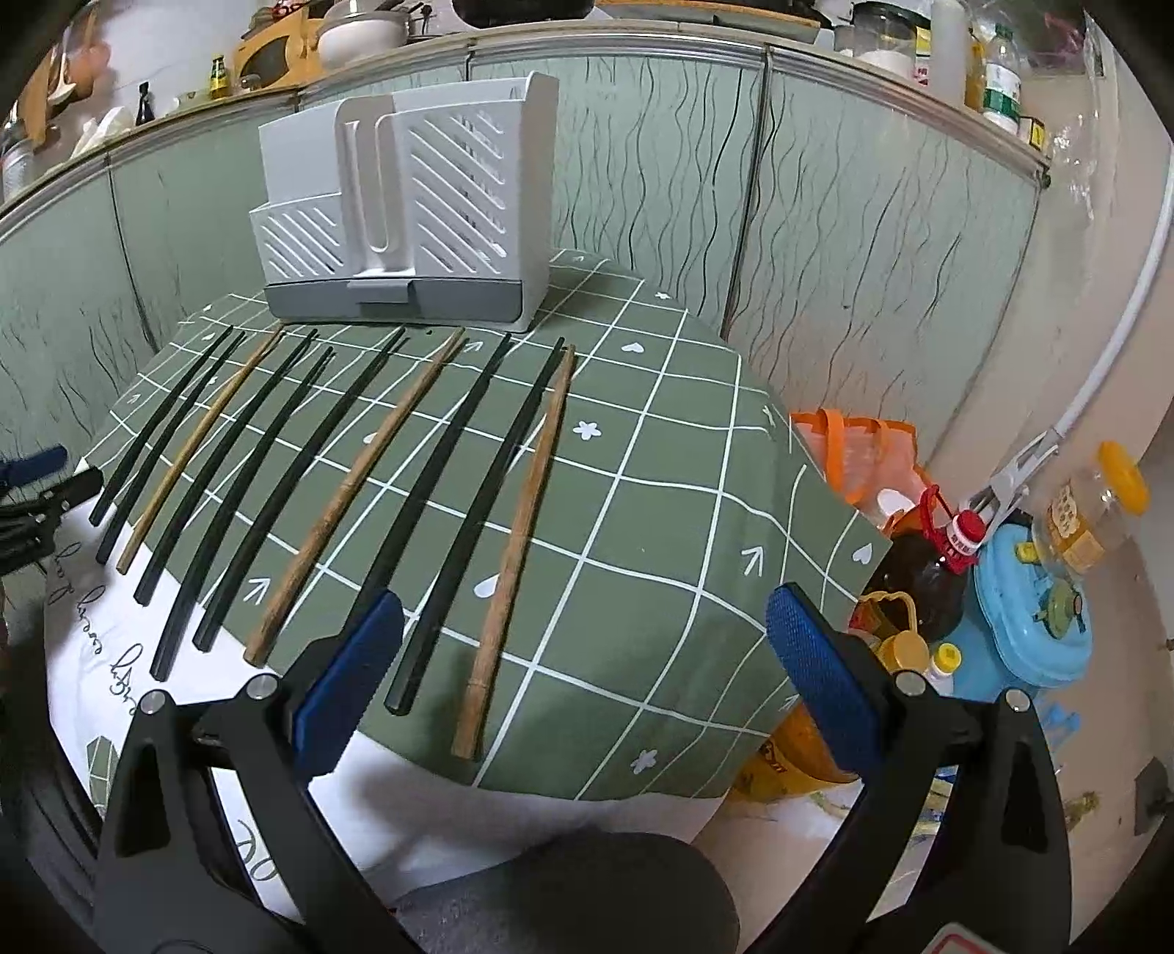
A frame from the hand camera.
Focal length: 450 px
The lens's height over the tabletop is 151 millimeters.
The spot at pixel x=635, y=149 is 108 millimeters above the tabletop.
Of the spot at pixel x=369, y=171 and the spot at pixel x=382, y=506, the spot at pixel x=382, y=506 is lower.
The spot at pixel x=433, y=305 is 19 millimeters above the tabletop.
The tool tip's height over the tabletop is 34 millimeters.
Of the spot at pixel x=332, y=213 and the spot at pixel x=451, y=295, the spot at pixel x=332, y=213 is higher.
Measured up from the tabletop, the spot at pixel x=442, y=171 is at 116 millimeters.
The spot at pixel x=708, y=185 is 71 millimeters above the tabletop.
